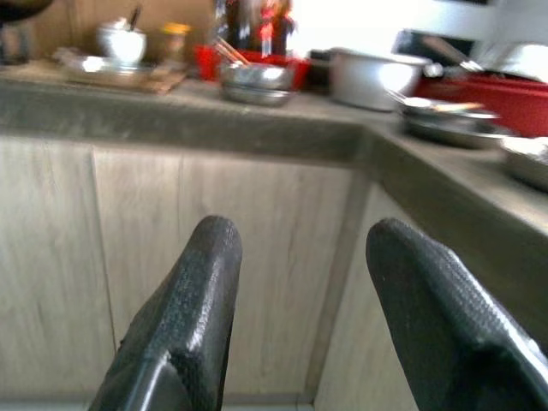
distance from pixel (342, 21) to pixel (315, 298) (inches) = 33.5
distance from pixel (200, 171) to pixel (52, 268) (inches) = 15.1
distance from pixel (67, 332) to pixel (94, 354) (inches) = 3.5
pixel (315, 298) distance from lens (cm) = 80.7
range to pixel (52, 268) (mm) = 716
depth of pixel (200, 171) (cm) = 64.4
